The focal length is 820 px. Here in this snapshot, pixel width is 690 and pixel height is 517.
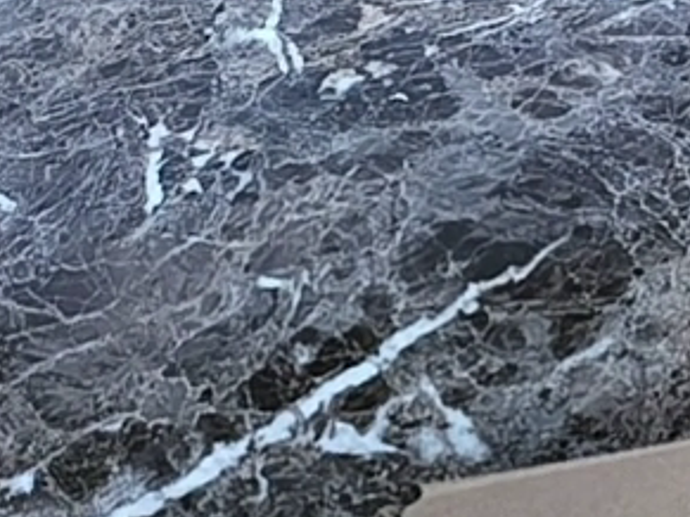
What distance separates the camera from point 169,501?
0.208 m

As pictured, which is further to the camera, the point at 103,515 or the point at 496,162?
the point at 496,162

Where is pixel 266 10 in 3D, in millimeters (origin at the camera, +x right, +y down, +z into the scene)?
(-32, -97, 310)

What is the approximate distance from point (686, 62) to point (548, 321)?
0.390ft

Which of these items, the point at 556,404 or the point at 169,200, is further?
the point at 169,200

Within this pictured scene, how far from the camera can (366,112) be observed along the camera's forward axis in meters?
0.273

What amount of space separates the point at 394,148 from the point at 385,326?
0.212 feet

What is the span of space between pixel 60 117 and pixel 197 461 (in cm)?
15.0

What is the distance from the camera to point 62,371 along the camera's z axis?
234mm

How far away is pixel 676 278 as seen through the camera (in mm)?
223

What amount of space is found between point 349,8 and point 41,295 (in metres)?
0.156

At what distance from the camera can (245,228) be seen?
0.831ft

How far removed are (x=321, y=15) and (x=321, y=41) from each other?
15 millimetres

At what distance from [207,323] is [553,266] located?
102 millimetres

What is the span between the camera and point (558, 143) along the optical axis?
0.838 feet

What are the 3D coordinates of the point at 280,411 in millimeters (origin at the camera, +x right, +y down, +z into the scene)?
(-18, 41, 218)

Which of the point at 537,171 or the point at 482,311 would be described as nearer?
the point at 482,311

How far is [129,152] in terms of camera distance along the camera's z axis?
10.94 inches

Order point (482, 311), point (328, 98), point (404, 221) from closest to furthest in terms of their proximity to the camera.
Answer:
1. point (482, 311)
2. point (404, 221)
3. point (328, 98)

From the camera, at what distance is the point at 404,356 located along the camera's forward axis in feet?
0.729

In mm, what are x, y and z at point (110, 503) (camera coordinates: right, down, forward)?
(-65, 66, 210)

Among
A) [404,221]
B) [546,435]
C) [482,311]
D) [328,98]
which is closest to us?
[546,435]

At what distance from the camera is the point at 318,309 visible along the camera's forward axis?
0.767 feet
